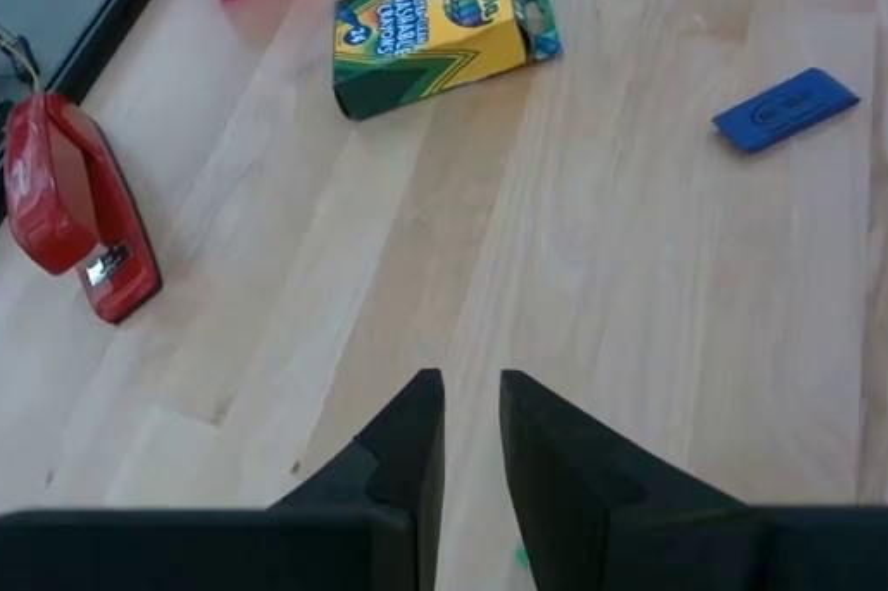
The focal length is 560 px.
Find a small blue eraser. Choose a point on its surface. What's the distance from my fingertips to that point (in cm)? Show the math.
Where the fingertips would meet: at (473, 397), depth ≈ 11.0 cm
Small blue eraser: at (799, 104), depth ≈ 21.7 cm
Forward = object depth − fingertip depth = 21.7 − 11.0 = 10.7 cm
Right of the fingertips ≈ 13.8 cm
Down from the fingertips ≈ -9.6 cm
Total distance = √(forward² + right² + down²) = √(10.7² + 13.8² + (-9.6)²) = 19.9 cm
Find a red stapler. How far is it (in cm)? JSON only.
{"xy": [75, 219], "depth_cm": 26.9}
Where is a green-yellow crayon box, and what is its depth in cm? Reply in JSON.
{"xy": [426, 37], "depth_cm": 27.8}
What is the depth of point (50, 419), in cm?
28.4
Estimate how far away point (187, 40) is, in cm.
40.6
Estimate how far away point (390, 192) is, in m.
0.275
